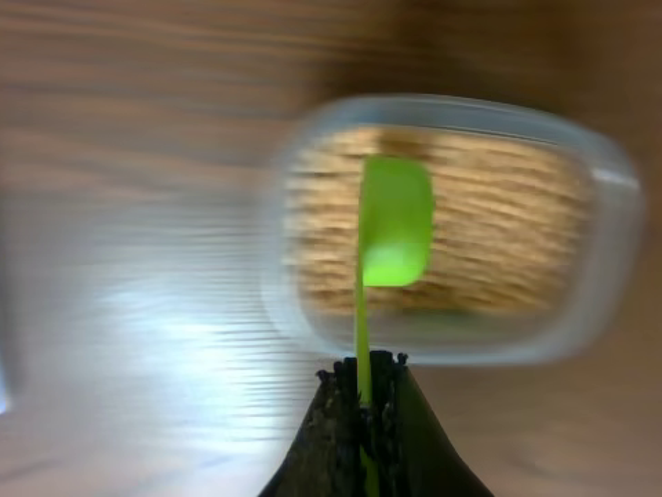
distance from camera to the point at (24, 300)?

26.0 cm.

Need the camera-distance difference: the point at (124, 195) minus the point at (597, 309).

-5.9 cm.

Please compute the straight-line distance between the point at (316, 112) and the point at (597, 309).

23.7 cm.

